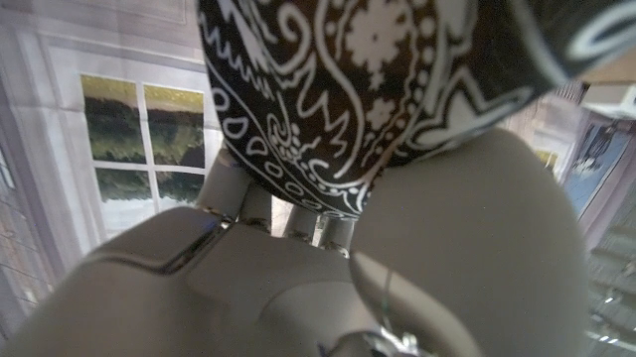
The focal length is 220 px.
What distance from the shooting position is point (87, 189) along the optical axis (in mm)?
375

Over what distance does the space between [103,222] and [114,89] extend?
22.3 cm

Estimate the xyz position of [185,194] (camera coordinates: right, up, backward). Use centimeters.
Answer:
(-25.6, -1.5, -41.4)

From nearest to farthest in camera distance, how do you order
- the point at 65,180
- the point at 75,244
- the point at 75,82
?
the point at 75,82
the point at 65,180
the point at 75,244

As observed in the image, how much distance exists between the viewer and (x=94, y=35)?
0.310 m

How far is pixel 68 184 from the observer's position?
0.365m

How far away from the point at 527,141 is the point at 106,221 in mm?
883

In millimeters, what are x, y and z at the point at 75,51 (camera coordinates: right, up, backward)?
(-348, 176, -311)

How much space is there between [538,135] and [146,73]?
801mm

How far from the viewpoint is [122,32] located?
1.034 feet

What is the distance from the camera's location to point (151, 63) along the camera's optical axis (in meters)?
0.333

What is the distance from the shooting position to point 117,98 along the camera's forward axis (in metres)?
0.339

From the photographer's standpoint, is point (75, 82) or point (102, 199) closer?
point (75, 82)

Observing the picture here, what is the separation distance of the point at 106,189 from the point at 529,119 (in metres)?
0.862

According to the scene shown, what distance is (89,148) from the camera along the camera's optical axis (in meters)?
0.354

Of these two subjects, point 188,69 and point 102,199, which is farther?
point 102,199

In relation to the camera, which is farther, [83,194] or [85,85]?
[83,194]

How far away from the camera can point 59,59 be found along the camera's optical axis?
31.0cm

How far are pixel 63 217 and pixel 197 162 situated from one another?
23.8 centimetres

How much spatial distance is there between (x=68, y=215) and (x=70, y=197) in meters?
0.033

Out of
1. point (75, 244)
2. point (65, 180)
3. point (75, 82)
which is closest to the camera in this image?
point (75, 82)

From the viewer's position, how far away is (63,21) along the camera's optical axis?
29.7 cm

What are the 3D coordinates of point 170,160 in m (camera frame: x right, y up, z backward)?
(-0.267, 0.043, -0.389)
